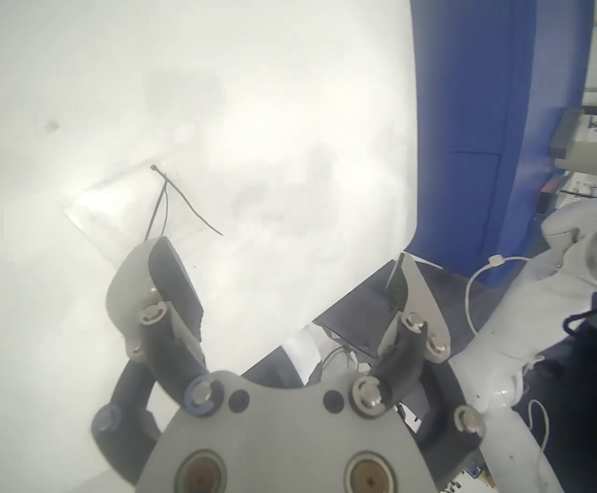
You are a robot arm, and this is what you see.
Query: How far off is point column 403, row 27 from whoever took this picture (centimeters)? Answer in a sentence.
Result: Point column 403, row 27 appears at a camera distance of 30.7 centimeters.
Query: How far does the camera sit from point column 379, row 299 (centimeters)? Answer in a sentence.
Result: The camera sees point column 379, row 299 at a depth of 72.1 centimeters.
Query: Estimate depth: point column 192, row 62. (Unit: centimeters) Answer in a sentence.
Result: From where the picture was taken, point column 192, row 62 is about 20.9 centimeters away.
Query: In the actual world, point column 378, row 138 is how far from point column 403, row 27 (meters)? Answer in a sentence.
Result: The straight-line distance between point column 378, row 138 and point column 403, row 27 is 0.162 meters.
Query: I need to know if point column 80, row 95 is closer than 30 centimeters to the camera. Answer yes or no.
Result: Yes
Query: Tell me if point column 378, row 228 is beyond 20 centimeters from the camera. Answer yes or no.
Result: Yes
